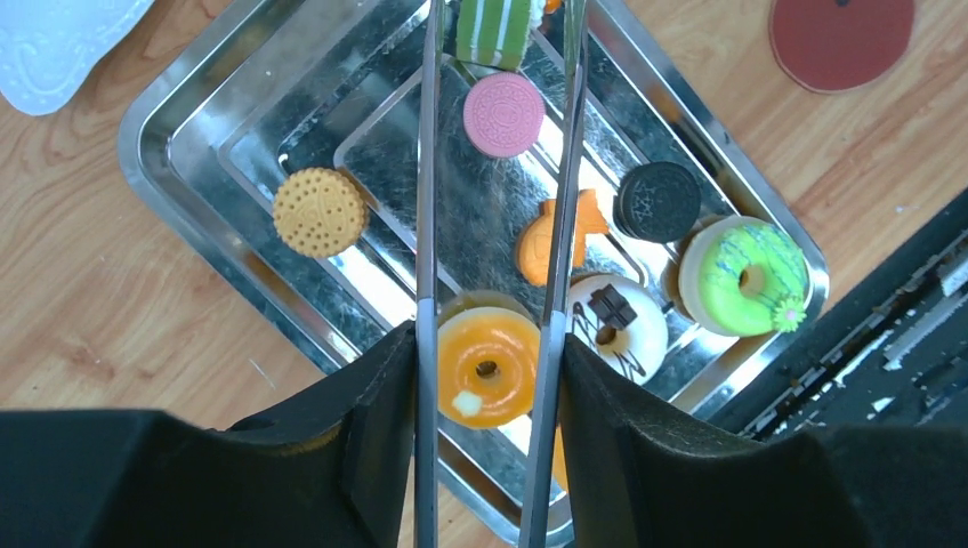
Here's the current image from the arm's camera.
The camera sees the orange donut at a depth of 271 millimeters.
The camera sees the pink cookie @ <503, 114> at a depth of 269 millimeters.
The camera sees the green striped cake at a depth of 242 millimeters.
The camera sees the yellow cookie @ <321, 211> at a depth of 264 millimeters.
The camera sees the orange fish pastry at a depth of 267 millimeters.
For the pink cookie @ <503, 114>, the width is 46 millimeters.
